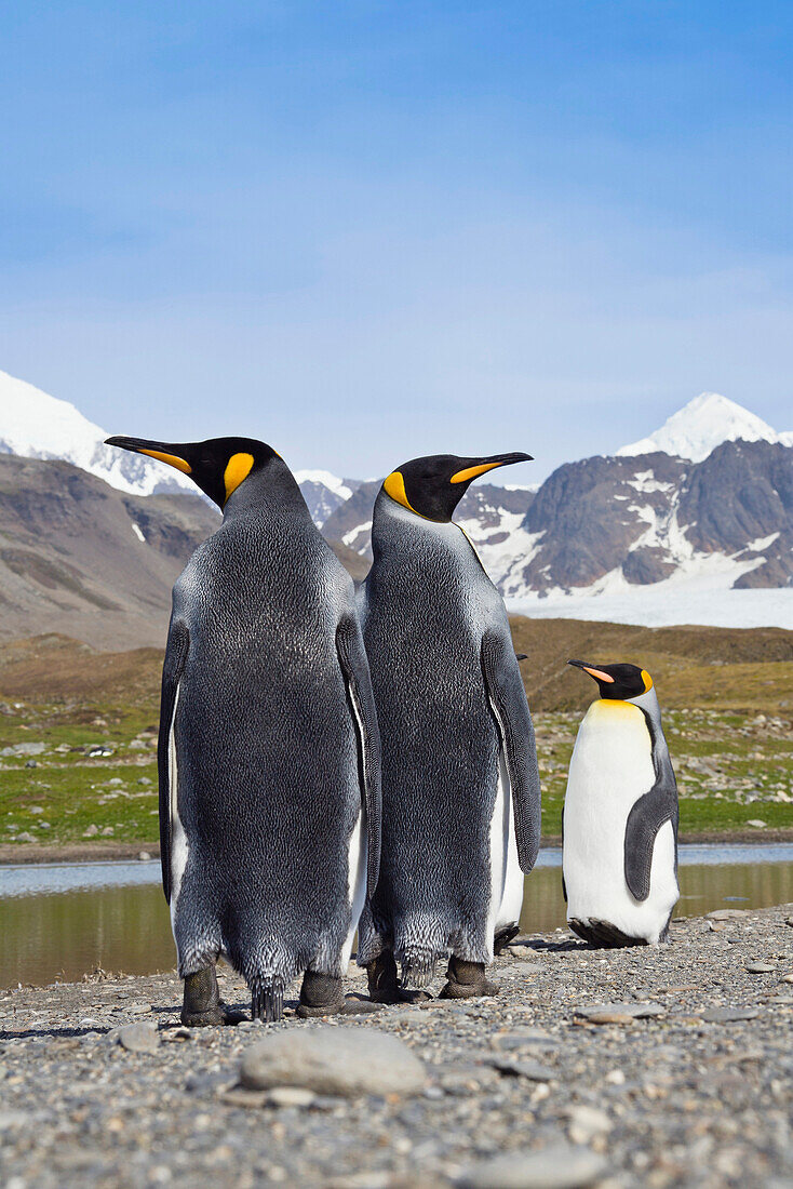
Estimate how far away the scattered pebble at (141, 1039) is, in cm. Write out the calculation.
Edges: (117, 1037), (159, 1037)
Actual size ≈ 15.9 cm
Size in pixels = 159 − 117 = 42 px
Focal length ≈ 1200 px
Distance = focal length × actual size / size in pixels = 1200 × 15.9 / 42 = 454.3 cm
